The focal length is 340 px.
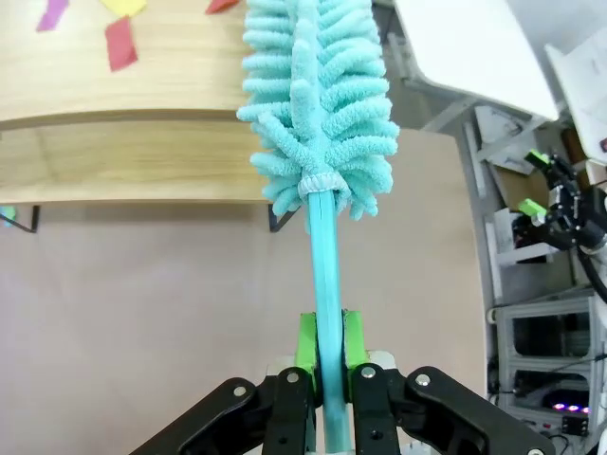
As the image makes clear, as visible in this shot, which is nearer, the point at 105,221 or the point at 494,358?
the point at 105,221

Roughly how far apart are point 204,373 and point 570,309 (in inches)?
60.44

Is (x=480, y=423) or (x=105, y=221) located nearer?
(x=480, y=423)

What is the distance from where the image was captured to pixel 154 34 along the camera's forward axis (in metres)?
0.19

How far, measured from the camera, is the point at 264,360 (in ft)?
1.62

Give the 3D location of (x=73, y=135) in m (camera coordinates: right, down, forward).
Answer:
(-0.272, -0.114, 0.325)

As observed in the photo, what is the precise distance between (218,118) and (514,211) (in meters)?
2.08

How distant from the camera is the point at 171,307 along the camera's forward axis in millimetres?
471

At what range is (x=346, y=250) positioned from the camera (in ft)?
1.86

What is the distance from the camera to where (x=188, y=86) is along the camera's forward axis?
0.19 metres

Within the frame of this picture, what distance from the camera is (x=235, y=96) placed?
193 millimetres

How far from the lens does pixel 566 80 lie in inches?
45.87

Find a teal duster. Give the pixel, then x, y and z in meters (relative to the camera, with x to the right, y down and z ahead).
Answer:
(318, 114), at (0.004, -0.043, 0.119)

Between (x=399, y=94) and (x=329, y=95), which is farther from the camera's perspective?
(x=399, y=94)

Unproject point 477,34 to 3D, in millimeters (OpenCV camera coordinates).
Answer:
(529, -616, 851)

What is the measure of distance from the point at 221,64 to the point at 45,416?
0.56 meters

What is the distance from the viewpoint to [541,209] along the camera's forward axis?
401mm

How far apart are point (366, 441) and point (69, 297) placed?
0.51 m
